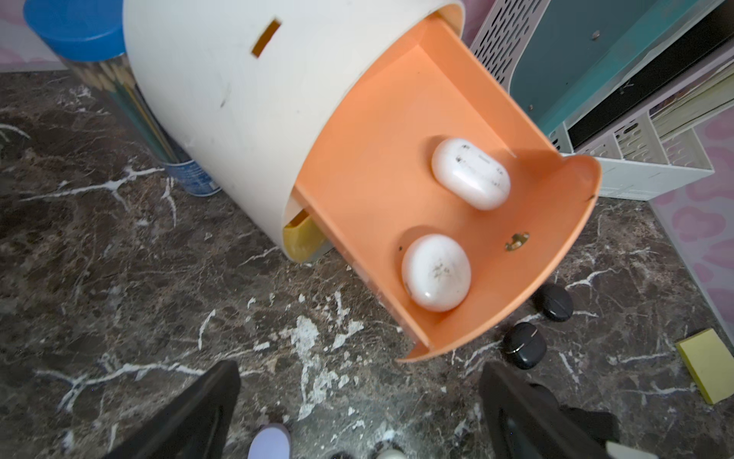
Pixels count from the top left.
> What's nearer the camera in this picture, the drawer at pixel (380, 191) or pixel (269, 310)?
Pretty sure it's the drawer at pixel (380, 191).
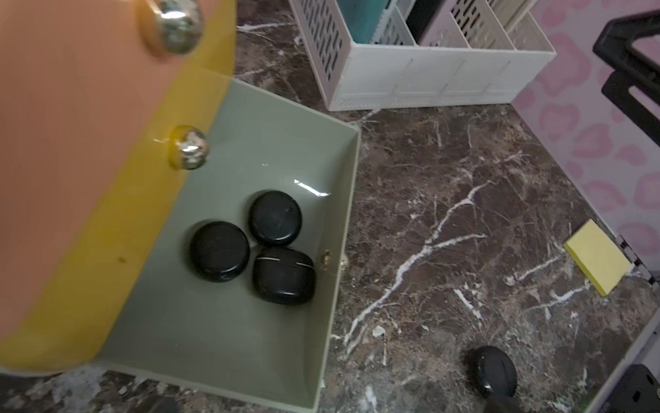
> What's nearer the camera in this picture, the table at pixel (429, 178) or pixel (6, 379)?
Pretty sure it's pixel (6, 379).
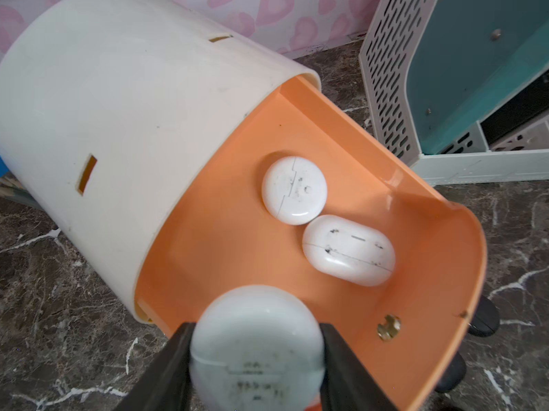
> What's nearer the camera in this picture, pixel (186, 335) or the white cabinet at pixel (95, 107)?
Pretty sure it's pixel (186, 335).
